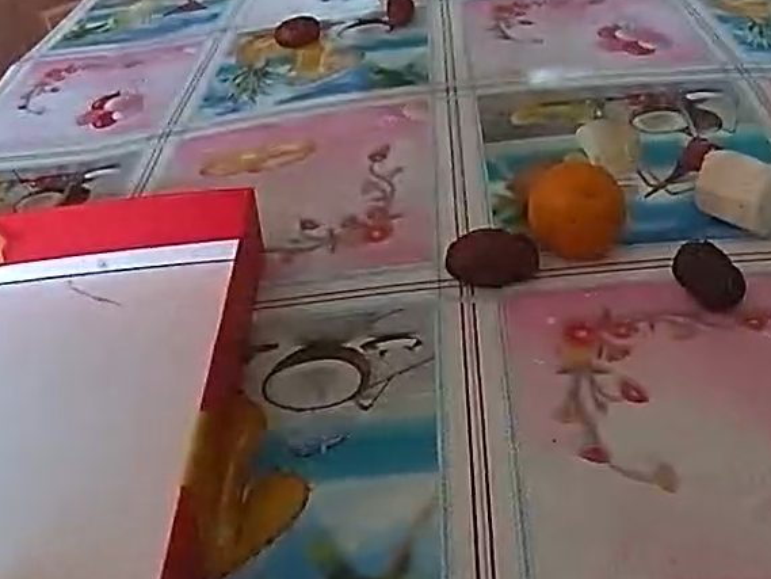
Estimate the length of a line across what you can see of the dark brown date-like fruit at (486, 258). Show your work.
True size: about 3.1 cm
Endpoints: (445, 258), (539, 258)
Size in pixels = 539 - 445 = 94 px
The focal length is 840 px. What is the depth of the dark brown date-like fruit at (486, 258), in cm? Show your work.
Depth = focal length * true size / size in pixels = 840 * 3.1 / 94 = 27.7 cm
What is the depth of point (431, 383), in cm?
24.6
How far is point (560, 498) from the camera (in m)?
0.212
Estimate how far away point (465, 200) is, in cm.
31.4
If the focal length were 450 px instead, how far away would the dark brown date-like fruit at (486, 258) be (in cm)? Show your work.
Depth = focal length * true size / size in pixels = 450 * 3.1 / 94 = 14.8 cm
